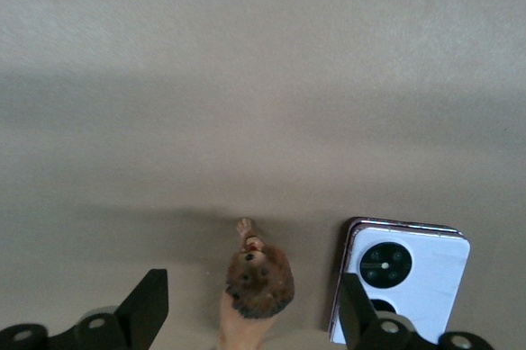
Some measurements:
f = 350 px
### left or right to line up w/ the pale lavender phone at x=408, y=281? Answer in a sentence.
To line up with the pale lavender phone at x=408, y=281, the gripper must shift right.

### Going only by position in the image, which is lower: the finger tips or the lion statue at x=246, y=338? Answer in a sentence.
The lion statue at x=246, y=338 is lower in the image.

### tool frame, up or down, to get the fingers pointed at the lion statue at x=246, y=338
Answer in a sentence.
For pointing at the lion statue at x=246, y=338, the required vertical shift in the gripper frame is down.

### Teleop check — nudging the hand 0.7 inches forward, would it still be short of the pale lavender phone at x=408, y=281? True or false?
True.

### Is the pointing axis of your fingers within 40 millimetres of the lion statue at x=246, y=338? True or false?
True.

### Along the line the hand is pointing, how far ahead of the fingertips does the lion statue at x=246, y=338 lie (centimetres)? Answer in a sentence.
The lion statue at x=246, y=338 lies ahead of the gripper tips, along the gripper axis, by 1.1 centimetres.

